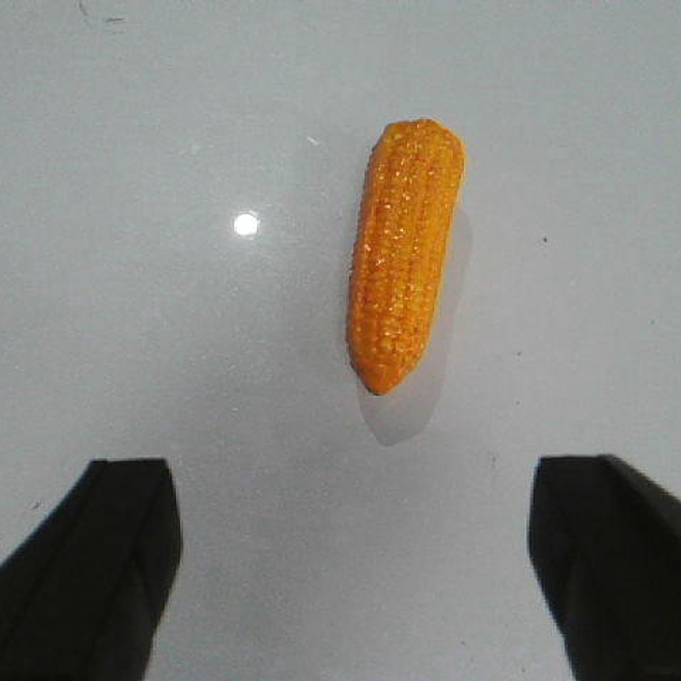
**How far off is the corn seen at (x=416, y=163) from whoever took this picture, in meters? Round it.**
0.33 meters.

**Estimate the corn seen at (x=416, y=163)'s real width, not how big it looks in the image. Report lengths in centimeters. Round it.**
4 centimeters.

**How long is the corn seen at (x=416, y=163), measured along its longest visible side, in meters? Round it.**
0.13 meters.

